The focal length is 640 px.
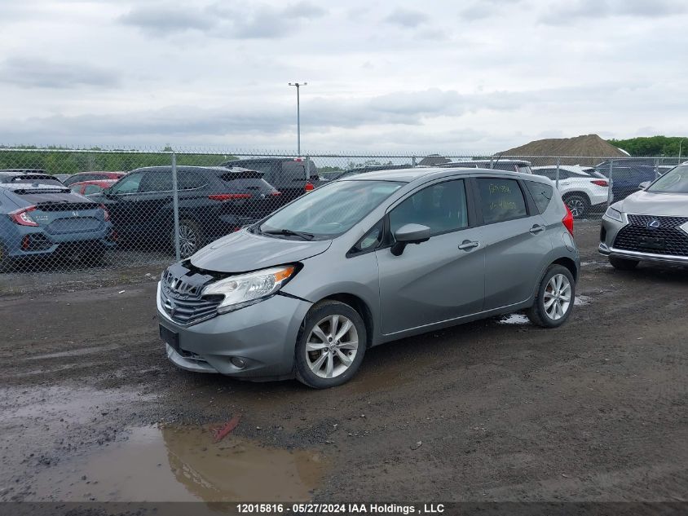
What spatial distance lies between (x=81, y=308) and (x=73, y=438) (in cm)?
404

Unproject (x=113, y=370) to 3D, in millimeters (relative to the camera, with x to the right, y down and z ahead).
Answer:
(-2013, 983, 5611)

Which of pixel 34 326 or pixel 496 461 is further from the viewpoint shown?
pixel 34 326

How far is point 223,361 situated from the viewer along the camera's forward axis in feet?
15.5

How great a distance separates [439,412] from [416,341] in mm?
1815

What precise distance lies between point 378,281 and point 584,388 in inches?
70.9

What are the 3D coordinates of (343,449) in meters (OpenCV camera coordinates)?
(0.00, 1.20, 4.02)

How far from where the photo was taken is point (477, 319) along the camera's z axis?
6019 mm

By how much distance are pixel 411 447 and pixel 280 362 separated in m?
1.18

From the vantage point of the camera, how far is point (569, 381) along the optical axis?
5.15 meters

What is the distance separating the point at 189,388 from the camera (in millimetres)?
5126

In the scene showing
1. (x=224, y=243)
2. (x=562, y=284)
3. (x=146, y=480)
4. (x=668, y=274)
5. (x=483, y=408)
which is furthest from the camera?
(x=668, y=274)

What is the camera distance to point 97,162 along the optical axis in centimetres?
1181

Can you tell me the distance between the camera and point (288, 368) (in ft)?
15.6

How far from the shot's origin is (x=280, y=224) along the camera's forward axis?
5.95 meters

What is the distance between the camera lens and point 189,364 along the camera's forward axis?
4934 mm

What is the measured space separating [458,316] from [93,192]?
12974mm

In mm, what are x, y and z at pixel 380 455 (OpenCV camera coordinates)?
(222, 1207, 3926)

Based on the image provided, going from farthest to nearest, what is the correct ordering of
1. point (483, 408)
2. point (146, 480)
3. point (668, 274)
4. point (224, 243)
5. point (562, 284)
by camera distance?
point (668, 274) > point (562, 284) > point (224, 243) > point (483, 408) > point (146, 480)

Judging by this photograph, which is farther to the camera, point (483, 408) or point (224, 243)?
point (224, 243)

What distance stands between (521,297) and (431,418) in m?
2.31

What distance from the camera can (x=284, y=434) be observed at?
4250 millimetres
